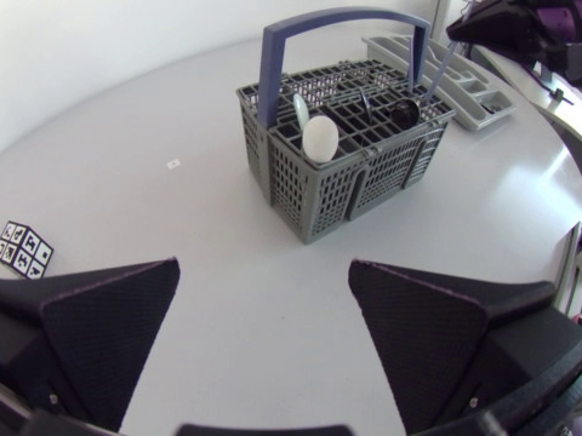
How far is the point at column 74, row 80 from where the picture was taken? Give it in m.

0.437 m

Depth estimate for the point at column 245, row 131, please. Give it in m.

0.306 m

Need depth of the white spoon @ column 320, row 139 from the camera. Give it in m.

0.193 m

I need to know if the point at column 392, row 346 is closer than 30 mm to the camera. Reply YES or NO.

NO

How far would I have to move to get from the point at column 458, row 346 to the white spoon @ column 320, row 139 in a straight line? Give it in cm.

16.9 cm

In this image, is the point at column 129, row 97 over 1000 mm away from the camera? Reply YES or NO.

NO

